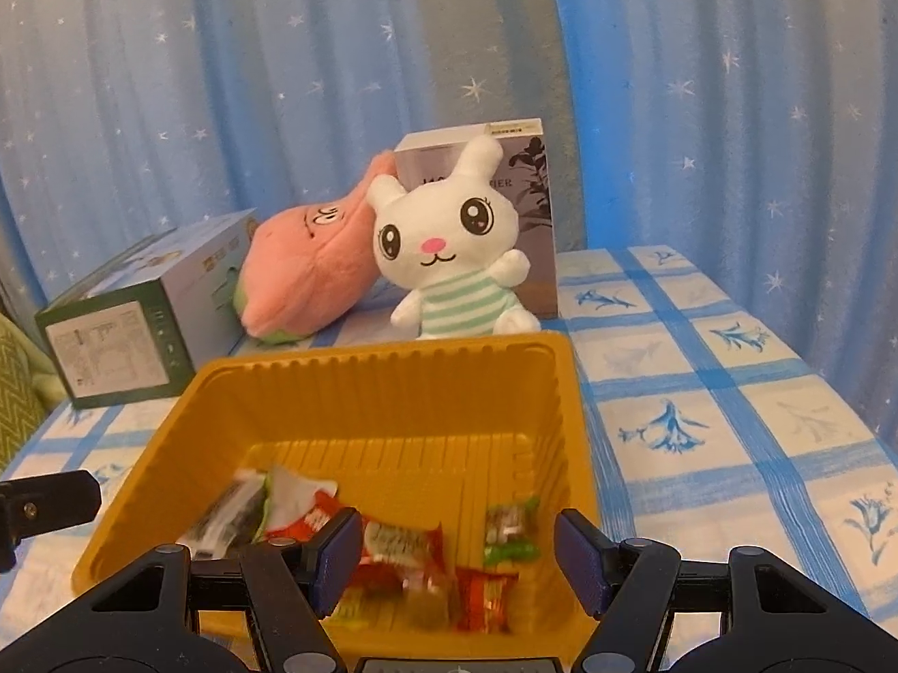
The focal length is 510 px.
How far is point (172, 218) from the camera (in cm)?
77.7
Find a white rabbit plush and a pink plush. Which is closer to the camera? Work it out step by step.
White rabbit plush: pixel (446, 238), depth ≈ 38.4 cm
Pink plush: pixel (309, 262), depth ≈ 48.0 cm
Compare the depths: 38.4 < 48.0
Closer to the camera: white rabbit plush
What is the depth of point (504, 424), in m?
0.353
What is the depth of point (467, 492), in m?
0.323
